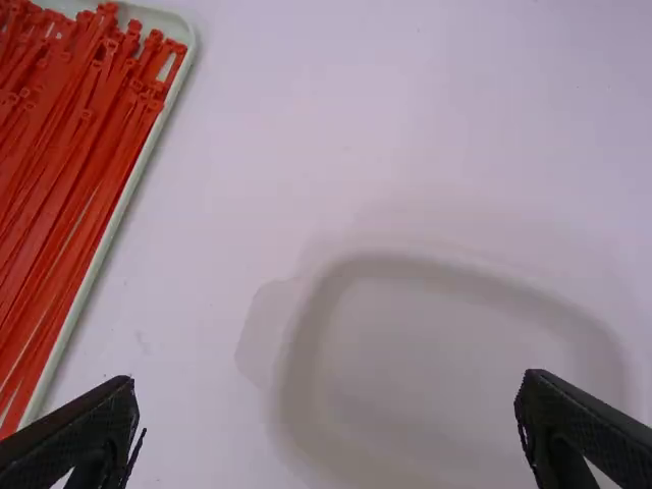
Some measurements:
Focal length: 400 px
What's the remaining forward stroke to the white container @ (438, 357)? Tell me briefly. Around 13 centimetres to go.
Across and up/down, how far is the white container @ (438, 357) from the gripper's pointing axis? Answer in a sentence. Shift 7 centimetres right and 10 centimetres down.
